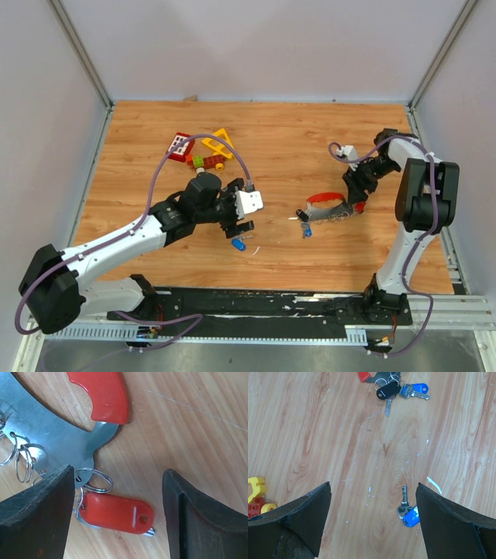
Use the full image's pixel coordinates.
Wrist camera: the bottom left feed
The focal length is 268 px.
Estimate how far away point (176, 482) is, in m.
0.114
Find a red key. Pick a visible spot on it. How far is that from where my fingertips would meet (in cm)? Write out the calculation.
Where the fingertips would meet: pixel (117, 473), depth ~ 14.9 cm
Red key: pixel (115, 513), depth ~ 16.8 cm
Ahead = object depth - fingertip depth = 16.8 - 14.9 = 1.9 cm
Right of the fingertips ~ -0.2 cm
Down from the fingertips ~ 2.7 cm
Straight-line distance = sqrt(ahead**2 + right**2 + down**2) = sqrt(1.9**2 + (-0.2)**2 + 2.7**2) = 3.3 cm
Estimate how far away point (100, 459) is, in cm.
16.0
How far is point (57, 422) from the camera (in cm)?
15.7
